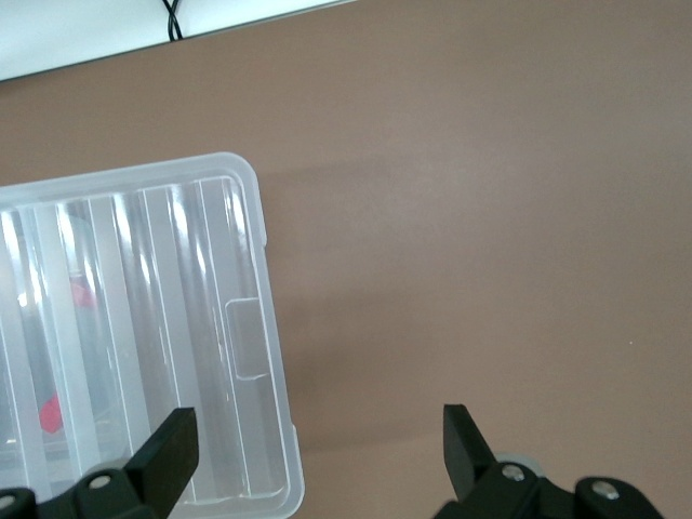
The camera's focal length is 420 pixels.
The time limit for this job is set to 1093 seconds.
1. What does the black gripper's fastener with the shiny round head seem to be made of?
Metal
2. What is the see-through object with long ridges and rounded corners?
A clear plastic box
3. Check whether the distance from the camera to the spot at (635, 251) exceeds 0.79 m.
No.
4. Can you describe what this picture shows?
A ridged see-through container with some red bits visible through it sits on a plain brown surface, with black gripper fingers at the bottom and a white area with a dark cable at the top left.
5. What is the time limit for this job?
The time limit is 1093 seconds.
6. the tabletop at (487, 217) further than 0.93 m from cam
No.
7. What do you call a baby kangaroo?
A joey
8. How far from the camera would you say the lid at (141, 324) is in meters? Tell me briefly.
The lid at (141, 324) sits about 0.519 m away.
